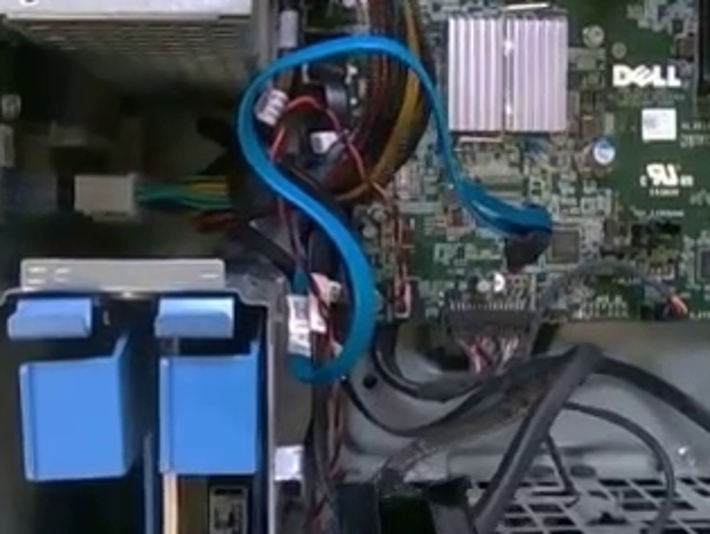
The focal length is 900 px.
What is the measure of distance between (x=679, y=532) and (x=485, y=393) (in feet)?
0.257

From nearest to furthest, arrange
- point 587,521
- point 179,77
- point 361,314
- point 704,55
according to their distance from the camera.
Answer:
point 361,314 → point 179,77 → point 587,521 → point 704,55

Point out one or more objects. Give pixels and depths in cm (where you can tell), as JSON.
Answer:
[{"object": "looped blue cable", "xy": [364, 296]}, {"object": "disk", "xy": [208, 413], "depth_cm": 19.4}, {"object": "small finned heatsink", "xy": [508, 73], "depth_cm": 32.2}, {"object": "green motherboard", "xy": [666, 212], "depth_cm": 34.0}]

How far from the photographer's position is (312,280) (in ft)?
0.927

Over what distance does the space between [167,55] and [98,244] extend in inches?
2.33

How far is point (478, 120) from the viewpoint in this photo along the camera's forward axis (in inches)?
12.76

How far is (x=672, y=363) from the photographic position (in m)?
0.357

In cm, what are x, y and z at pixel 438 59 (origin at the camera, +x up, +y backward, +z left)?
(7.5, -32.3, -3.0)

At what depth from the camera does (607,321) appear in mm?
341

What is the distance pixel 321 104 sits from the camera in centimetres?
28.7

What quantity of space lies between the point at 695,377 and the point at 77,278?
0.853 feet

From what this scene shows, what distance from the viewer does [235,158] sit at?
281 millimetres

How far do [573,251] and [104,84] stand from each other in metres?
0.179

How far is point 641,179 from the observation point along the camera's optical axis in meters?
0.338

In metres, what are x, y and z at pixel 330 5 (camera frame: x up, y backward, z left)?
(0.092, -0.312, 0.009)

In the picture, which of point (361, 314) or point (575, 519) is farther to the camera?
point (575, 519)

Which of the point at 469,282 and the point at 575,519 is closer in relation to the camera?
the point at 575,519

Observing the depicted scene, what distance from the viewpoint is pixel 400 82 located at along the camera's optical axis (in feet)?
0.861
